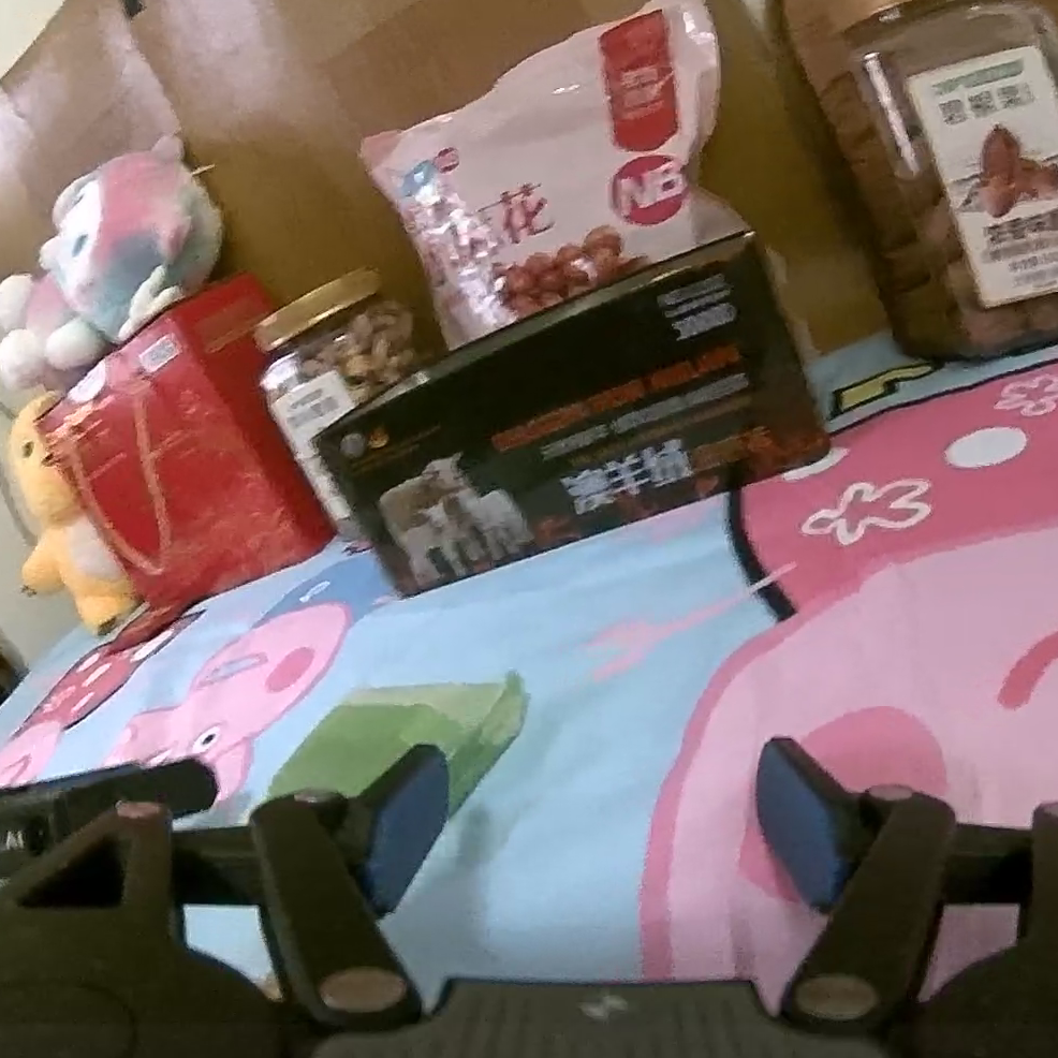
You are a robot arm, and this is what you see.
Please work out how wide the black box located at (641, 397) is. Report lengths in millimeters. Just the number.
87

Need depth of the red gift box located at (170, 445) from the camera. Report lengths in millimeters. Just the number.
482

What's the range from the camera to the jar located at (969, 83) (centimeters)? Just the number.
23.8

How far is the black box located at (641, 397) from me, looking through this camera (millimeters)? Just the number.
288

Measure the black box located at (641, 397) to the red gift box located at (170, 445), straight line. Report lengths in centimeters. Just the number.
36.3

